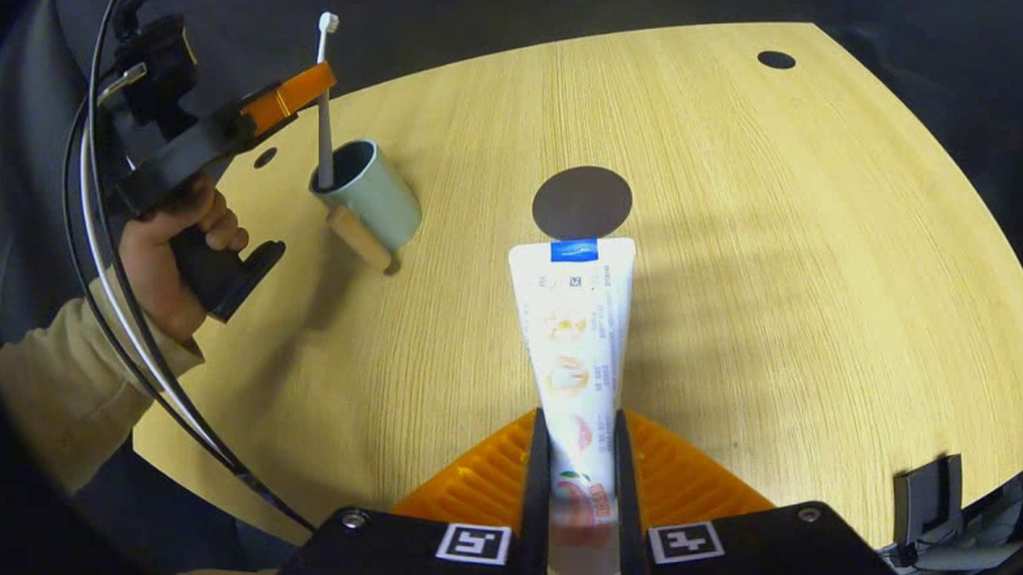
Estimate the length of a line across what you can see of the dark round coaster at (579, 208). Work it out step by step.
Real size ~ 8.7 cm
Edges: (533, 205), (631, 200)
Apparent size = sqrt((631 - 533)**2 + (205 - 200)**2) = 98 px
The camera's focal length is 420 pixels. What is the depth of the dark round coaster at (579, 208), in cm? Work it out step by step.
Distance = focal length * real size / apparent size = 420 * 8.7 / 98 = 37.3 cm
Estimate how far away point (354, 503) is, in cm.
21.6
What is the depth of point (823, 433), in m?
0.208
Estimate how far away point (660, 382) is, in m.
0.254
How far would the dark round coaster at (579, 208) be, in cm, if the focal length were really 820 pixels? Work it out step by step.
Distance = focal length * real size / apparent size = 820 * 8.7 / 98 = 72.8 cm
